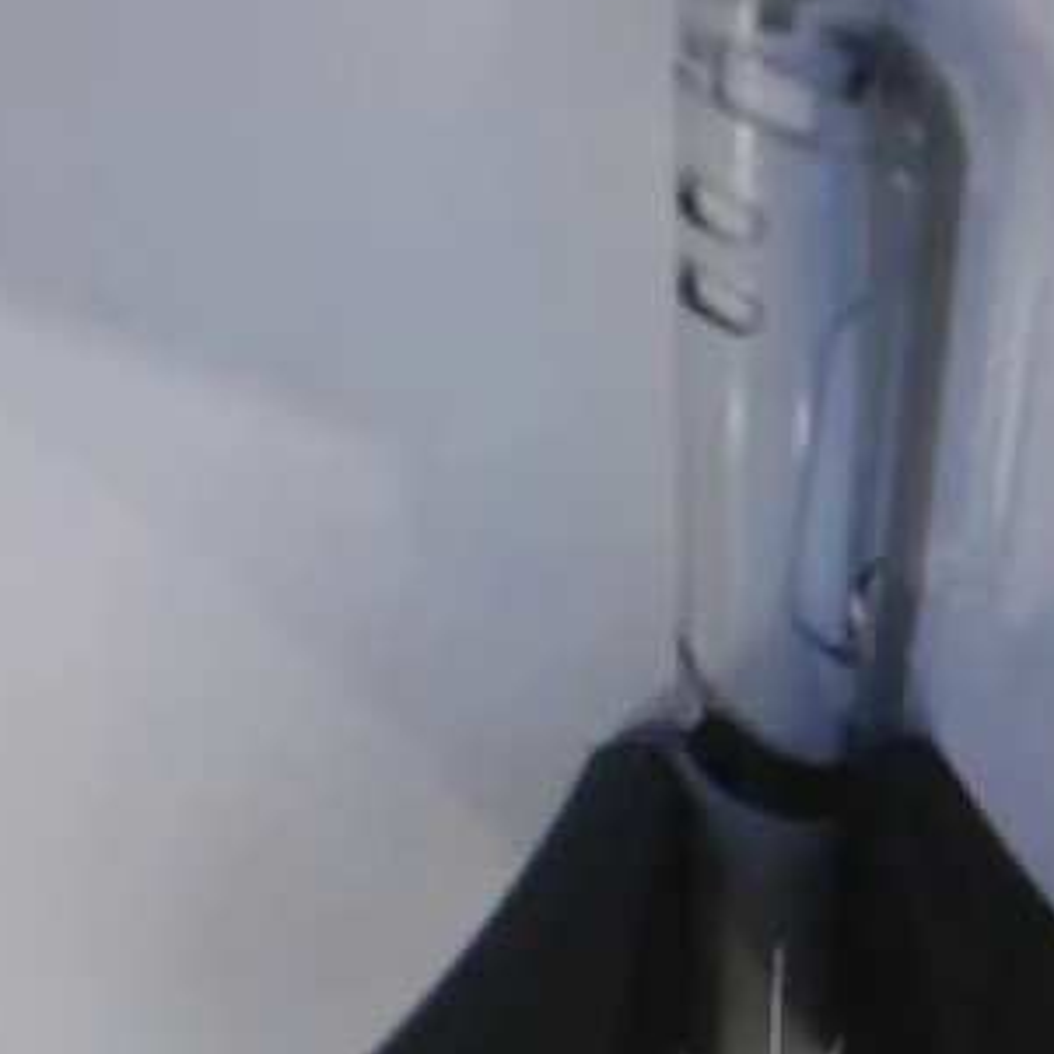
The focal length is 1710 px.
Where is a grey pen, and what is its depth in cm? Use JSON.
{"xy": [821, 148], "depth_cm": 9.0}
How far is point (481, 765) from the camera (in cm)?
11.8
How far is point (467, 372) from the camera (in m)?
0.104
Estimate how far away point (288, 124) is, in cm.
9.8
